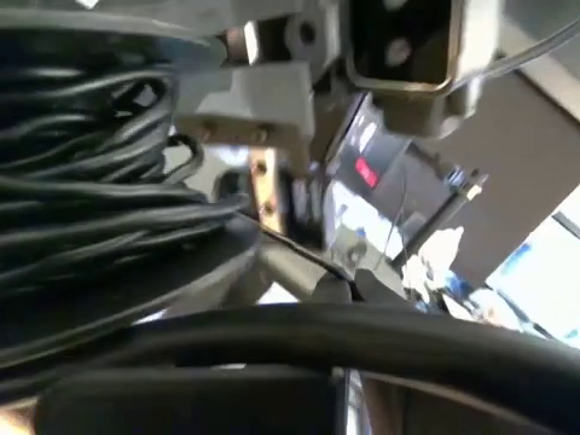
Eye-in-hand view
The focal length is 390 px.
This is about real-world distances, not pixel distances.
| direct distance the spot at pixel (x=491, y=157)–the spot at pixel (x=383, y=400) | 330 centimetres |
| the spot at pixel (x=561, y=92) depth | 275 centimetres |
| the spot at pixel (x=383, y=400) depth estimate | 7 centimetres |
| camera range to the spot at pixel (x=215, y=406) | 4 centimetres |
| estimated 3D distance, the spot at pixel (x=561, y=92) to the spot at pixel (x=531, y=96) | 21 centimetres |
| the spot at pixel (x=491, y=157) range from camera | 294 centimetres |
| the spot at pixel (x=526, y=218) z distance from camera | 303 centimetres |
